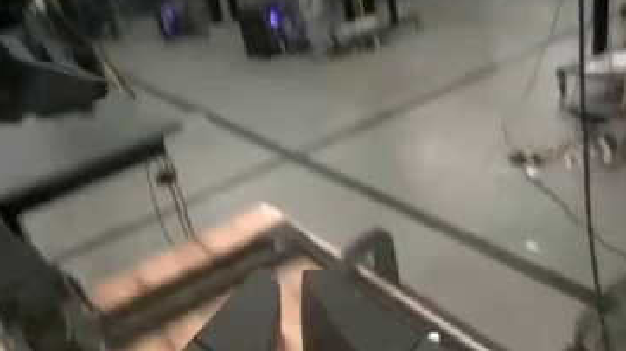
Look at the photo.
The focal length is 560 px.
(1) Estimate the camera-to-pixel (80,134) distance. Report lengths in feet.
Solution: 3.5
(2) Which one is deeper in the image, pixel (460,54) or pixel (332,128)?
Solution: pixel (460,54)
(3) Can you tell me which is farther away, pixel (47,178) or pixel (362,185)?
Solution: pixel (362,185)
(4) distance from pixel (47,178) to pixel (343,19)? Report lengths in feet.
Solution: 15.2
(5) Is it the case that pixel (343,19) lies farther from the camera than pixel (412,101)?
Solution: yes
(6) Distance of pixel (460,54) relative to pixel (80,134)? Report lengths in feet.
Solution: 11.8
